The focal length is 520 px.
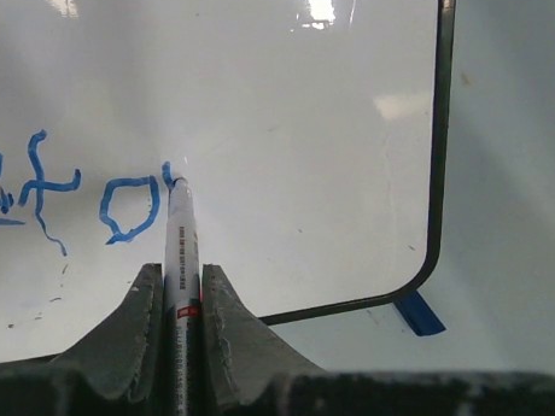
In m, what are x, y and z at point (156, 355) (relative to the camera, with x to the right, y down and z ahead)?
(-0.020, 0.025, 0.084)

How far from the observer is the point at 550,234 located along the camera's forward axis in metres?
0.328

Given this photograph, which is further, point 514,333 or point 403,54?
point 514,333

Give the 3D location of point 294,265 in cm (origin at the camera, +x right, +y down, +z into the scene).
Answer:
(0.7, 2.6, 24.0)

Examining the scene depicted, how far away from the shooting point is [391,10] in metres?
0.192

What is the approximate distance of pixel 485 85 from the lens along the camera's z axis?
1.145 feet

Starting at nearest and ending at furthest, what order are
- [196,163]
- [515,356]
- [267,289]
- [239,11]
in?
[239,11] < [196,163] < [267,289] < [515,356]

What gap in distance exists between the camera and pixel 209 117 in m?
0.197

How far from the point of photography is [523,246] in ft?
1.063

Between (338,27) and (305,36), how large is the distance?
0.012 metres

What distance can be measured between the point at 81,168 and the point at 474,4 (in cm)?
28.9

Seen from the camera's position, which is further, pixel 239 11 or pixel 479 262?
pixel 479 262

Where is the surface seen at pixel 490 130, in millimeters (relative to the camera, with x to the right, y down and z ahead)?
(127, -47, 341)

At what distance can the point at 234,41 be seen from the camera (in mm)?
185

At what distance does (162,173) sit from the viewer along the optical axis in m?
0.204

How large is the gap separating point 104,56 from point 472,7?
0.899 ft

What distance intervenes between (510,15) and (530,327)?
200mm

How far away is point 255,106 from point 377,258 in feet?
0.309

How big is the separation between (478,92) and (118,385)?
0.329 metres

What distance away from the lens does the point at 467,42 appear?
14.00 inches

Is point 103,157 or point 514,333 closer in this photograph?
point 103,157

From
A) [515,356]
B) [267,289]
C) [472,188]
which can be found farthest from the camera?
[472,188]

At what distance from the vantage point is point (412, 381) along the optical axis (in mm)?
37
